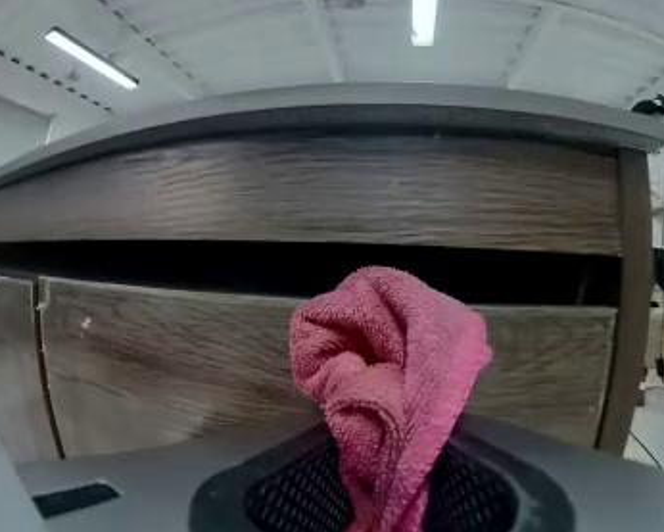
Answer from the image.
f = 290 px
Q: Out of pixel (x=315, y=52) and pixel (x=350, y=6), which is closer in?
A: pixel (x=350, y=6)
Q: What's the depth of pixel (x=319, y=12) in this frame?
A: 1.88 m
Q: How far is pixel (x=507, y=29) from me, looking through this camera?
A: 1.83 m
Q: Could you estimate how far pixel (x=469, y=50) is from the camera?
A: 2.24 m
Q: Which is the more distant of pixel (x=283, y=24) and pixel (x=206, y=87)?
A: pixel (x=206, y=87)
